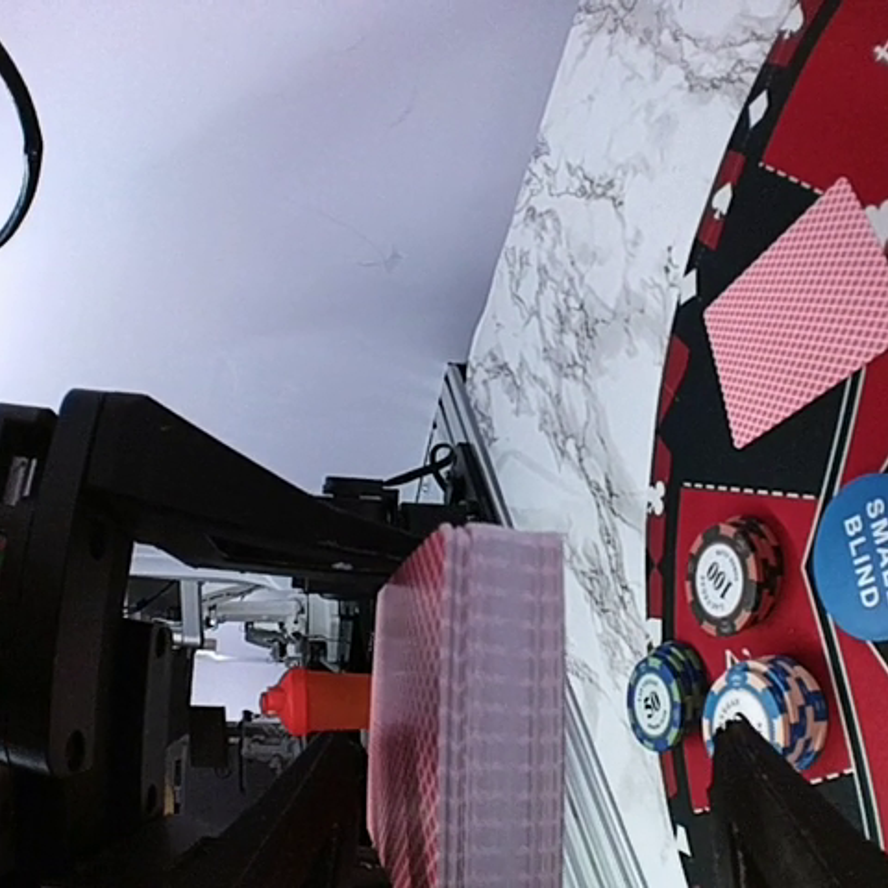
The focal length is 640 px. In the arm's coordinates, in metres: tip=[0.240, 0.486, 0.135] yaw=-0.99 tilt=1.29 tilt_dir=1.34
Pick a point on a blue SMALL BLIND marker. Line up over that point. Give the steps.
Blue SMALL BLIND marker: at (879, 555)
Where the gripper would land: (535, 762)
Offset right in the picture ≈ -0.016 m (measured parallel to the ground, though from here the point appears right of the landing spot)
Offset up in the picture ≈ 0.038 m
Picture right, in the arm's axes = (cos(yaw), sin(yaw)) = (cos(-0.99), sin(-0.99)) = (0.549, -0.836)
Picture up, in the arm's axes = (-sin(yaw), cos(yaw)) = (0.836, 0.549)
Move = offset right · picture right + offset up · picture up = -0.016 · (0.549, -0.836) + 0.038 · (0.836, 0.549) = (0.023, 0.034) m
Goal = tip + move = (0.240, 0.486) + (0.023, 0.034) = (0.263, 0.520) m
Length of the move = √(0.023² + 0.034²) = 0.041 m
Lined up already (within 0.02 m)? 0.041 ≥ 0.02, so no
